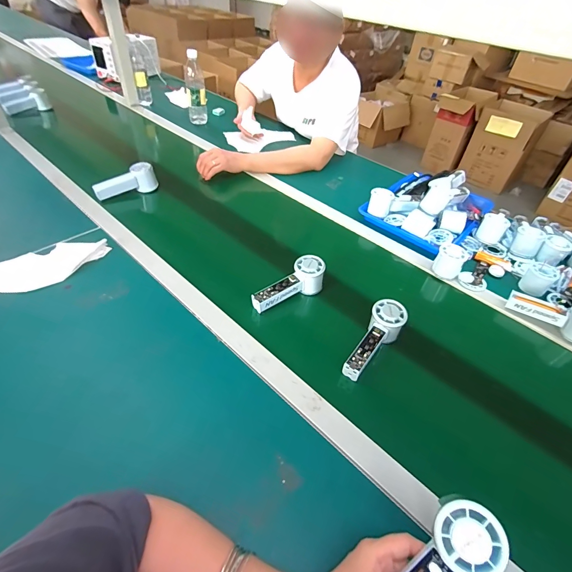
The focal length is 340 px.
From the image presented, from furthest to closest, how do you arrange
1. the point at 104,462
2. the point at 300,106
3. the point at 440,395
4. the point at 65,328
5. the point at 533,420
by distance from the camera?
the point at 300,106 > the point at 440,395 > the point at 533,420 > the point at 65,328 > the point at 104,462

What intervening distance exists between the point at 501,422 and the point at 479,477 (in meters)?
0.150

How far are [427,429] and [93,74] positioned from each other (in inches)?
79.31

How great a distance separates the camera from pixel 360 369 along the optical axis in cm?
51.4

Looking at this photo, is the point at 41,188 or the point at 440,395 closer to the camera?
the point at 440,395

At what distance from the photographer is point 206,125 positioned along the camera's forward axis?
1.291 meters

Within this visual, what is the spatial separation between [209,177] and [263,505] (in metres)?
0.807

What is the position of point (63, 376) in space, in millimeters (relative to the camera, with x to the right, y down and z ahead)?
(-334, 136, 517)

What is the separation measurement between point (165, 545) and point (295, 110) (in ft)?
4.058

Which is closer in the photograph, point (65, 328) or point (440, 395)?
point (65, 328)

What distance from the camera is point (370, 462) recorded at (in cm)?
44.4

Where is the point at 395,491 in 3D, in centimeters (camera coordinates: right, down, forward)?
(13.6, 25.4, 41.8)

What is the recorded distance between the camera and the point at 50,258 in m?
0.679

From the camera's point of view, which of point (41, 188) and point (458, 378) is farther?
point (41, 188)

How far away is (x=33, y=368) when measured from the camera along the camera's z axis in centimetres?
51.6

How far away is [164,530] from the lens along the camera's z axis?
0.323m

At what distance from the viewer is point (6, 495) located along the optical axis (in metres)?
0.403

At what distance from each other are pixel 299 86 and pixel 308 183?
1.298 feet

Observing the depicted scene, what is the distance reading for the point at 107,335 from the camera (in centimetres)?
56.5

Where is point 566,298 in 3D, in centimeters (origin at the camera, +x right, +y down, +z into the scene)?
(57.8, 2.4, 68.2)

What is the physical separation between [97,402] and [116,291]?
0.716 feet

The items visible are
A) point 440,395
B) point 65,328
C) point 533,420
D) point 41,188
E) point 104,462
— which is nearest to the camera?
point 104,462

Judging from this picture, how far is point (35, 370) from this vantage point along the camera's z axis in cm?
51.4
